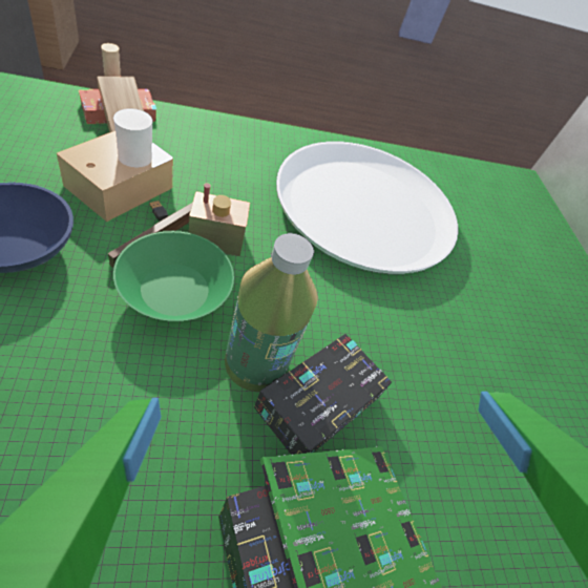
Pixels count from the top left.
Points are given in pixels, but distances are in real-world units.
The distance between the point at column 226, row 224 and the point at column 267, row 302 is 0.196 metres.
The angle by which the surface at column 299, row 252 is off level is 0 deg.
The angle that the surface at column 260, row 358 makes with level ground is 90 deg.
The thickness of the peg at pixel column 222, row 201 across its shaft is 0.021 metres.
